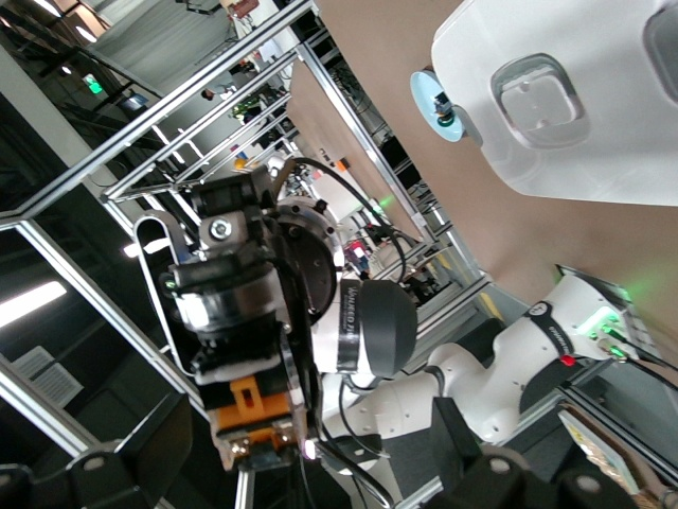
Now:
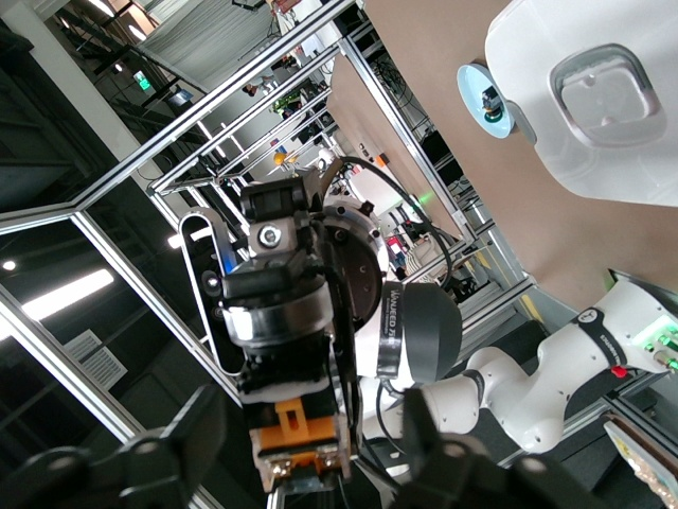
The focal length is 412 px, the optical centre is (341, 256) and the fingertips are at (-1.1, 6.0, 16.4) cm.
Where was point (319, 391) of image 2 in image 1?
[271, 368]
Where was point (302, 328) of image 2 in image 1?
[252, 310]
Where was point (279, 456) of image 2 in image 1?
[236, 434]
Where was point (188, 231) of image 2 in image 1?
[144, 237]
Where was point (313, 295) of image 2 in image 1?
[261, 279]
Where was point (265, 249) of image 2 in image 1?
[216, 242]
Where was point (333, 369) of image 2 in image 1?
[283, 345]
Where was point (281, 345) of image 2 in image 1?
[233, 327]
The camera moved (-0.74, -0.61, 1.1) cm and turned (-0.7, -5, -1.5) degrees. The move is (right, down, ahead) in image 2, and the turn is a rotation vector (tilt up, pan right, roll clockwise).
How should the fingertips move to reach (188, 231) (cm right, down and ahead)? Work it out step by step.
Match in image 1: (144, 237)
Lens distortion: small
Corrected for the turn = (144, 237) rotated by (0.7, 5, 1.5) degrees = (187, 228)
Parallax in y = 228 - 231 = -3 px, too small to triangulate
Depth by eye ≈ 26.7 cm
Right of the camera = (x - centre x) * depth / focal length = (188 - 341) * 26.7 / 412 = -9.9 cm
Down from the camera = (y - centre y) * depth / focal length = (231 - 256) * 26.7 / 412 = -1.6 cm
Offset = (right, down, depth) - fingertips = (-9.9, -1.6, 26.7) - (-1.1, 6.0, 16.4) = (-8.8, -7.6, 10.3) cm
If I closed now, would that point be between the fingertips? no
